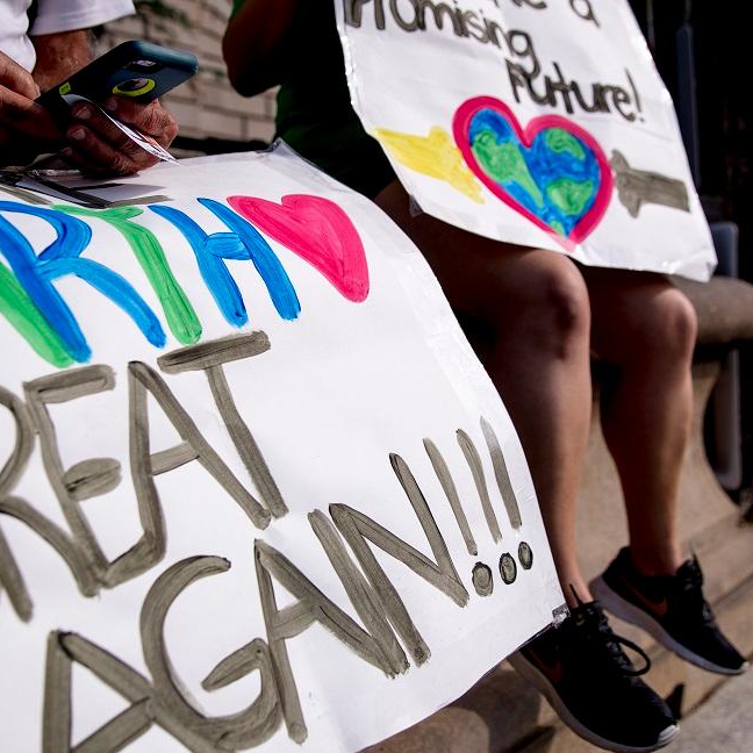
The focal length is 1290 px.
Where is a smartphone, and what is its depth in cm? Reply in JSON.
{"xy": [124, 76], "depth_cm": 107.1}
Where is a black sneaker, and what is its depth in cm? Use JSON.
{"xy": [669, 612], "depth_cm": 152.4}
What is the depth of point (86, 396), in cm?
89.3
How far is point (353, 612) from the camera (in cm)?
97.2
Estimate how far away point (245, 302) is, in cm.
101.2
